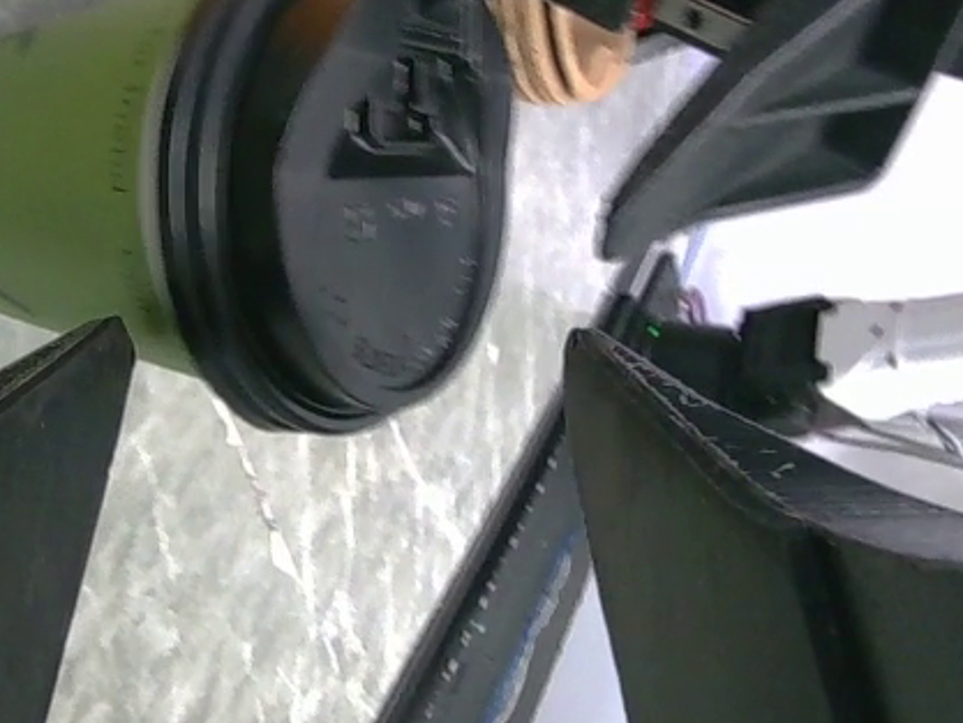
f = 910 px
(1) How far forward, along the gripper's axis, is the black lid near (338,105) from the tips of the jaws? Reply in plain English.
Solution: Something like 2 cm.
(2) Hey, is the hand aimed at the black lid near (338,105) to within about 2 cm?
Solution: No.
